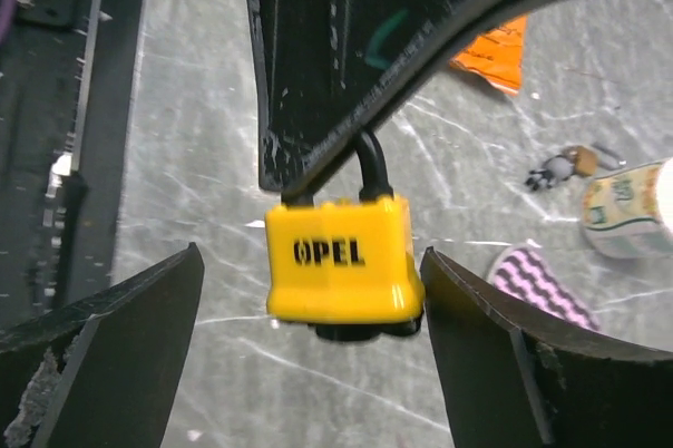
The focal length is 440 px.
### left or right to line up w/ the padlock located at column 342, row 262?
right

